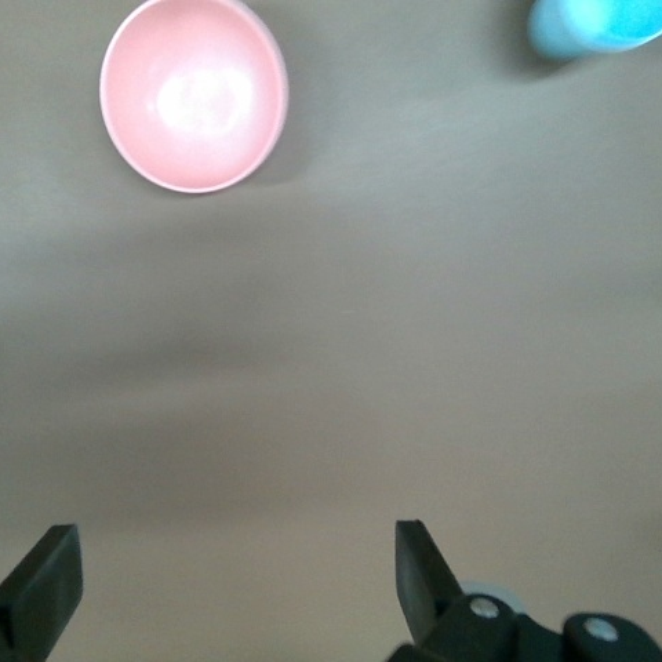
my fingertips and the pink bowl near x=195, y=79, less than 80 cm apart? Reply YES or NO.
YES.

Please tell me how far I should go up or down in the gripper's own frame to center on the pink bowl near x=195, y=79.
23.0 cm up.

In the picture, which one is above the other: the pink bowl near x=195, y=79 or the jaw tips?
The pink bowl near x=195, y=79.

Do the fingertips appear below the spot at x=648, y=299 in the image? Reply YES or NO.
YES.

